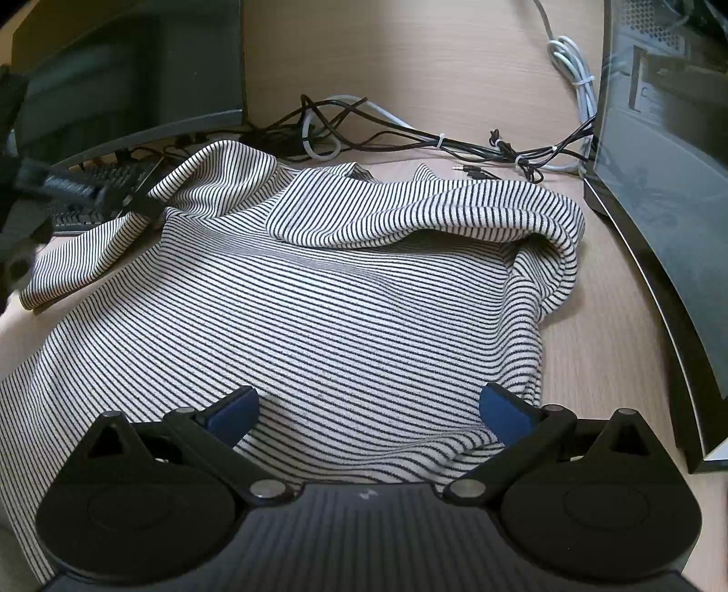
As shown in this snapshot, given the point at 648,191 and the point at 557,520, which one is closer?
the point at 557,520

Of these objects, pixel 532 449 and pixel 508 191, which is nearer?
pixel 532 449

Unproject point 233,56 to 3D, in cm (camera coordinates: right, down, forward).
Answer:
(-12.3, -22.6, 23.1)

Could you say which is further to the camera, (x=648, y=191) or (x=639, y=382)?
(x=648, y=191)

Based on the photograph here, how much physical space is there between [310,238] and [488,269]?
4.86 inches

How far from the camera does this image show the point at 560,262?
18.8 cm

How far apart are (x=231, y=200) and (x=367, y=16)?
1.064 feet

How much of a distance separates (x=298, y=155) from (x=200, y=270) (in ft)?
0.947

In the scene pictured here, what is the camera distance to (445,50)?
13.58 inches

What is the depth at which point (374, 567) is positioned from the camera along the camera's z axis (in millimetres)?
38

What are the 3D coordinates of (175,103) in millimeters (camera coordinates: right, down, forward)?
(-205, -214, 272)

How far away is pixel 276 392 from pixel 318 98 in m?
0.455

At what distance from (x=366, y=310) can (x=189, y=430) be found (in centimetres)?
12.2

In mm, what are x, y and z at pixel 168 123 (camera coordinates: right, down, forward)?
(-220, -200, 288)

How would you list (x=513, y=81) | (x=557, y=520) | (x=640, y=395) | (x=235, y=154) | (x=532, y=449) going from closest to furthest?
(x=557, y=520)
(x=532, y=449)
(x=640, y=395)
(x=235, y=154)
(x=513, y=81)

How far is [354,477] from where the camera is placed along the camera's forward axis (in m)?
0.113

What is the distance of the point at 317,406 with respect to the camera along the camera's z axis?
150 millimetres

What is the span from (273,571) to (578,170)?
1.626 ft

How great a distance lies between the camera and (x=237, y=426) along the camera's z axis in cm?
10.6

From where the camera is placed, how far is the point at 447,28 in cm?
32.2

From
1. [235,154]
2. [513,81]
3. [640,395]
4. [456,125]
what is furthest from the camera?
[456,125]

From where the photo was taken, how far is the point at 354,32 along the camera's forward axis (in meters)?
0.357

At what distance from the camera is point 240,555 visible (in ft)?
0.123
